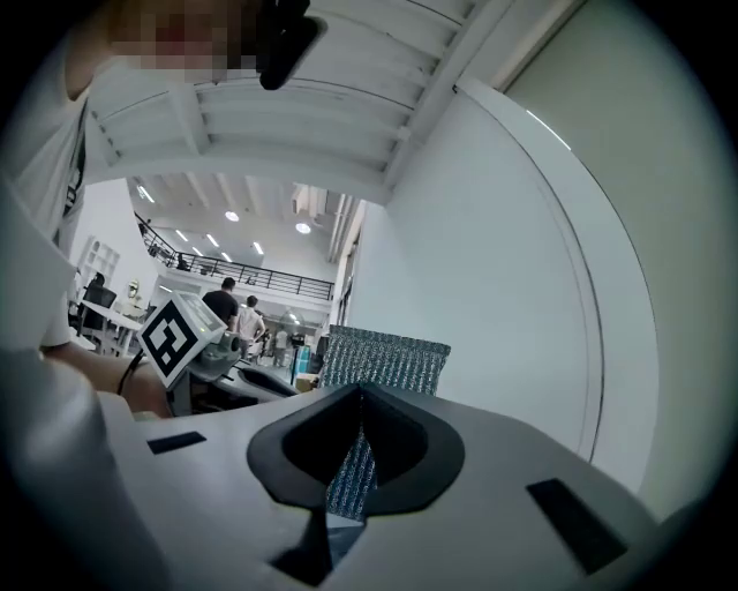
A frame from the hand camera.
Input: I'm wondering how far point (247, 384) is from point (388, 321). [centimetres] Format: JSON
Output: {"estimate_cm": 94.6}
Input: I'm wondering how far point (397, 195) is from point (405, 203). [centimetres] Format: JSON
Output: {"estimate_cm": 29.2}
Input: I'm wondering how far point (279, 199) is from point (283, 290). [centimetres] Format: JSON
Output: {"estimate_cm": 255.4}
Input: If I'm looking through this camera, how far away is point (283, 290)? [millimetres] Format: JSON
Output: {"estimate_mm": 4919}
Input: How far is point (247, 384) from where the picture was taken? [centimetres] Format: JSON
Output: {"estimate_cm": 13.8}
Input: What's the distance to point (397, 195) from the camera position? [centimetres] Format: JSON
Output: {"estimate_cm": 137.6}
